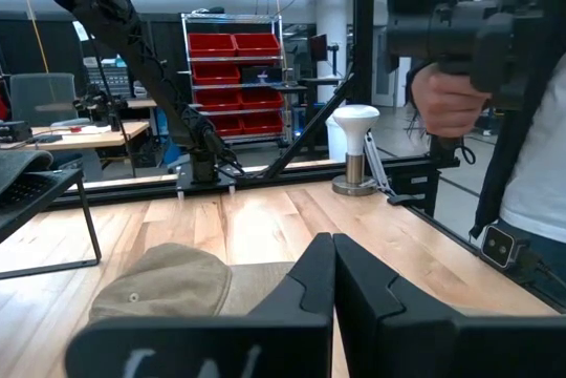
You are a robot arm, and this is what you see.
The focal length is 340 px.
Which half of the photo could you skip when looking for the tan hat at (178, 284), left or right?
right
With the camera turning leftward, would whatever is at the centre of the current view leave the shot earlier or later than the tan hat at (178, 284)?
earlier
